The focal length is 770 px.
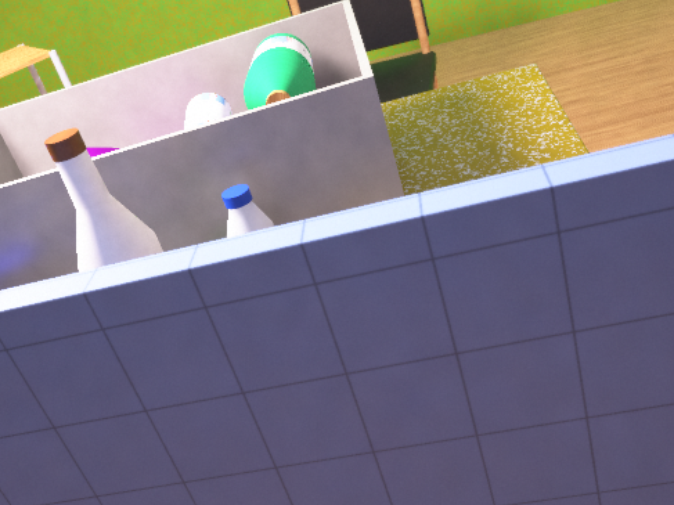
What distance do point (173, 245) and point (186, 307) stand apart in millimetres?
577

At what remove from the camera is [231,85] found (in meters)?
1.196

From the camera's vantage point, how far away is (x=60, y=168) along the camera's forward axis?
2.102 feet

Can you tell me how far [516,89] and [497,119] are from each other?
114 mm

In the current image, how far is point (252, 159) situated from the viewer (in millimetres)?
842

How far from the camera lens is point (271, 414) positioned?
0.356 metres

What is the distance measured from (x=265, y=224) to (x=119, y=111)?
0.516 m

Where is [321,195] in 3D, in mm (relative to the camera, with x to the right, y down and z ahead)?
(-18, -64, 868)

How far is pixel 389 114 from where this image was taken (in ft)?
4.347

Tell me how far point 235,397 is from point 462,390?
0.103 metres

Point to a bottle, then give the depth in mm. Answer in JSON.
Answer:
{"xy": [278, 71], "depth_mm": 897}

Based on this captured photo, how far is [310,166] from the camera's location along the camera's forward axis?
33.47 inches

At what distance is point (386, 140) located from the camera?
2.756ft

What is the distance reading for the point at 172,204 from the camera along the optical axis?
2.831ft

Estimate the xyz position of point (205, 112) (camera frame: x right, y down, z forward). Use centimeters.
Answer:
(-18.0, -19.0, 104.2)
